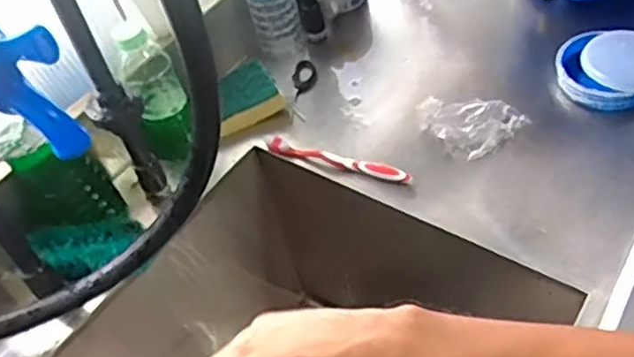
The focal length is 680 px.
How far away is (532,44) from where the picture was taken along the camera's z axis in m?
0.909

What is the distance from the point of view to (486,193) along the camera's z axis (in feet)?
2.367

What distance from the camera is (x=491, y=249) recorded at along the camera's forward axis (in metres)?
0.685

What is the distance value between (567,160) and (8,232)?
569mm

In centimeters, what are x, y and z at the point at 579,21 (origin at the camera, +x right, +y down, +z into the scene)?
(34.5, -20.6, 85.0)

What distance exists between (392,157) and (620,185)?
0.833 ft

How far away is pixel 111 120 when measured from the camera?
2.258 feet

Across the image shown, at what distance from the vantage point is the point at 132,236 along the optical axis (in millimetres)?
723

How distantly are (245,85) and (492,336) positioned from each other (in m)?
0.533

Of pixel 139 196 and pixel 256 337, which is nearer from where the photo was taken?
pixel 256 337

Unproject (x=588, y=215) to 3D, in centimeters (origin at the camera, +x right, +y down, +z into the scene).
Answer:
(28.7, 3.9, 69.1)

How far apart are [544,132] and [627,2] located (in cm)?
22.1

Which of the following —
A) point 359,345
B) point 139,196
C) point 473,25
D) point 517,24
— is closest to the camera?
point 359,345

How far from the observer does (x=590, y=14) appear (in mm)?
840

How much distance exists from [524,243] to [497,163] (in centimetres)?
11.7

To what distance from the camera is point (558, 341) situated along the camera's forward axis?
1.291 ft

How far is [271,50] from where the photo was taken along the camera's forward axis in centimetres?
92.3

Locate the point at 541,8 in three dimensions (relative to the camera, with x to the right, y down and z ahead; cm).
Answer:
(30.9, -23.4, 89.6)

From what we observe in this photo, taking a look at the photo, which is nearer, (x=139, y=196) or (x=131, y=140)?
(x=131, y=140)

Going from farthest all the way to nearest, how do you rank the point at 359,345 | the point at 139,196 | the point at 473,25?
1. the point at 473,25
2. the point at 139,196
3. the point at 359,345

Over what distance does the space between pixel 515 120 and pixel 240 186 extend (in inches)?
13.56

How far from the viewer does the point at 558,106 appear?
0.801m

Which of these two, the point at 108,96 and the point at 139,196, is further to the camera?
the point at 139,196
